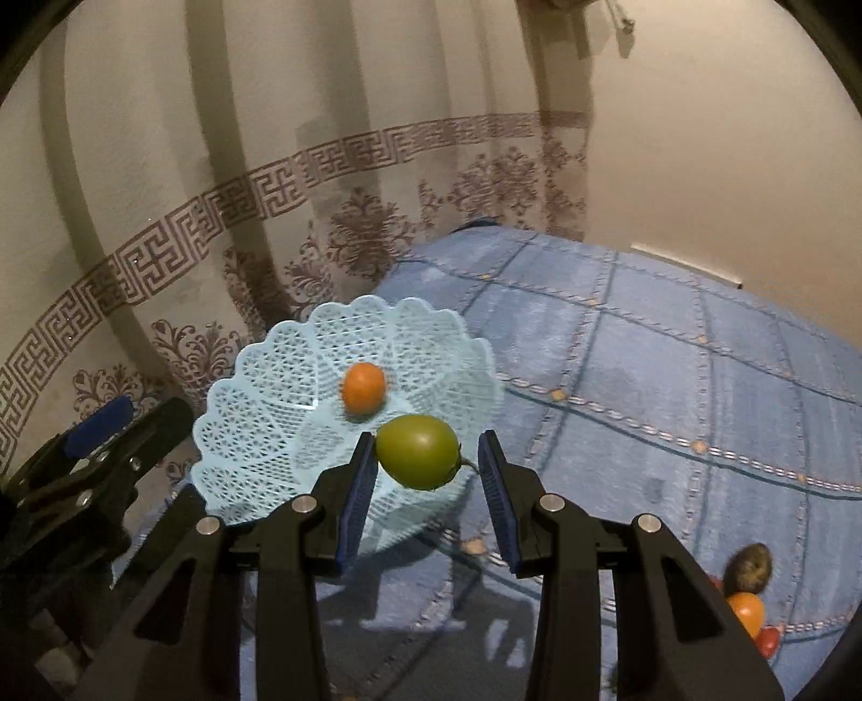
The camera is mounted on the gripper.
Starting at the camera, which would the arm touch after the longer straight move, the yellow-orange oval fruit at (363, 387) or the green fruit at (417, 446)?
The yellow-orange oval fruit
If the green fruit at (417, 446) were moved to exactly where the yellow-orange oval fruit at (363, 387) is, would it look bigger in the photo?
No
